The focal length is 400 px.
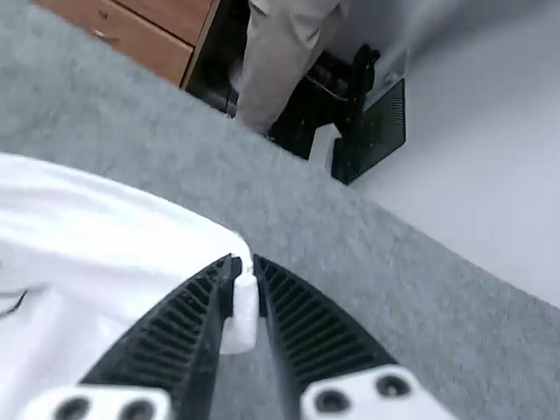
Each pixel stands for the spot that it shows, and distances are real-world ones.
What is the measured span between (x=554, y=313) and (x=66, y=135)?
0.51 meters

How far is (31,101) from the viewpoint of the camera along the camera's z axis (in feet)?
0.96

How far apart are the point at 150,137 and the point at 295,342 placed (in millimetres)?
264

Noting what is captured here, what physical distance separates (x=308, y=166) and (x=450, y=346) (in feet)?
0.68

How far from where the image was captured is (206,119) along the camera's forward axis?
13.83 inches

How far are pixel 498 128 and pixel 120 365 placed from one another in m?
0.64

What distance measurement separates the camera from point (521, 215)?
51.0 centimetres

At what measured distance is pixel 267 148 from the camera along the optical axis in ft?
1.20

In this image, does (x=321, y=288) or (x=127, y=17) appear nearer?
(x=321, y=288)

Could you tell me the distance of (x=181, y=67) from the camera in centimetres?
101.2

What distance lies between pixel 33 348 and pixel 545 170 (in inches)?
22.14

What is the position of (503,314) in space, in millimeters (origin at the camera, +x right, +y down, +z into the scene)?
(229, 110, 400)

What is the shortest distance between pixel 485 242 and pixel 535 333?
157mm

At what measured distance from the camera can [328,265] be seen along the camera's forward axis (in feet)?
1.10

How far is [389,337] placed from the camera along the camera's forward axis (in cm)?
33.3

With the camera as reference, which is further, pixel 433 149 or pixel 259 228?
pixel 433 149

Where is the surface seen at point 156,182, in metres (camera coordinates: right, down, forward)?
(-0.091, -0.017, 0.305)

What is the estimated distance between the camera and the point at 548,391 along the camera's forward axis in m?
0.38

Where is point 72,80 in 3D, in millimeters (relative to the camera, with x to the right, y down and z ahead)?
(-160, -98, 315)

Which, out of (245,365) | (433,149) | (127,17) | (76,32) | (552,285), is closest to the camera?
(245,365)

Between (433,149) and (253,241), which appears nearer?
(253,241)

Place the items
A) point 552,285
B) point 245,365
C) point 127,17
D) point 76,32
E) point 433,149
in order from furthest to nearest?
point 127,17, point 433,149, point 552,285, point 76,32, point 245,365

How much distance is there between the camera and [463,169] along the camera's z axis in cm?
62.0
